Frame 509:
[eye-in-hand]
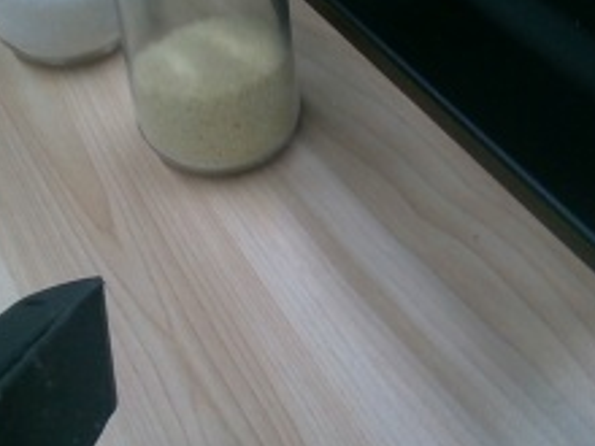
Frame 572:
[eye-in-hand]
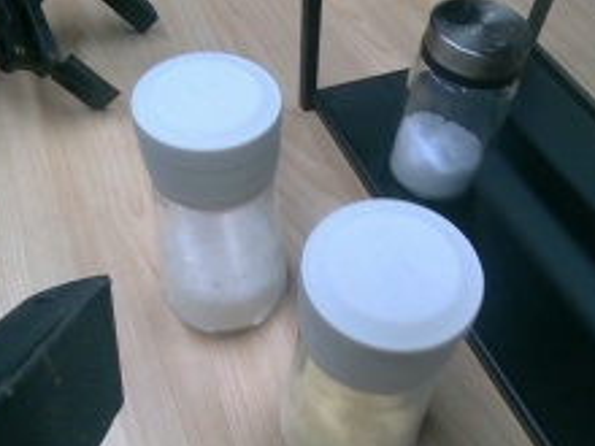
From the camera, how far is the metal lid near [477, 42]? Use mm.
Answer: 290
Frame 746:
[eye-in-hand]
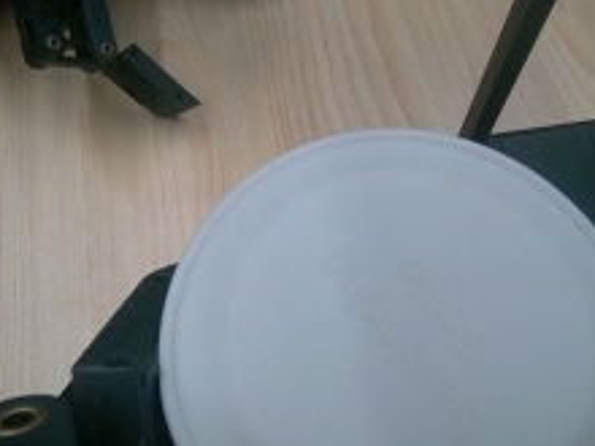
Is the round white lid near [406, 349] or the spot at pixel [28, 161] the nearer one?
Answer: round white lid near [406, 349]
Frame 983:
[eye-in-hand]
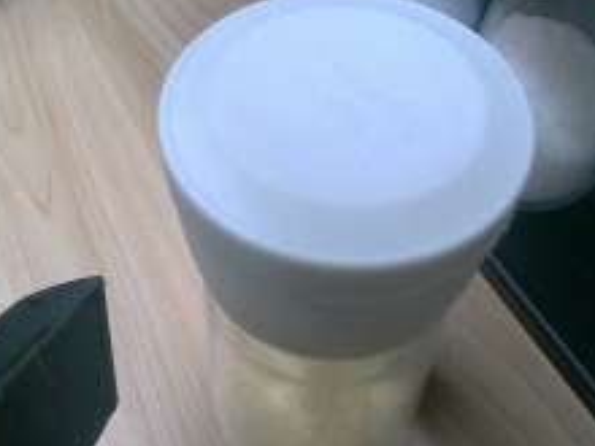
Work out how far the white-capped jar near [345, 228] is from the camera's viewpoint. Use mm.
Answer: 75
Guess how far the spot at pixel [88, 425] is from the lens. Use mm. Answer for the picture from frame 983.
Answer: 83
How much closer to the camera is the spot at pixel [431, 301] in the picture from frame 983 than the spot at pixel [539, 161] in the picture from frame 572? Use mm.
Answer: 306
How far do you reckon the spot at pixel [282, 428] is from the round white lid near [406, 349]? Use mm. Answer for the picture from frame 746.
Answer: 18
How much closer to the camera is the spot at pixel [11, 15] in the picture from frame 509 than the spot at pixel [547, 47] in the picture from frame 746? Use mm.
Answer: 59
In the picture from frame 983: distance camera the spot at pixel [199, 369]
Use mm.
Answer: 202
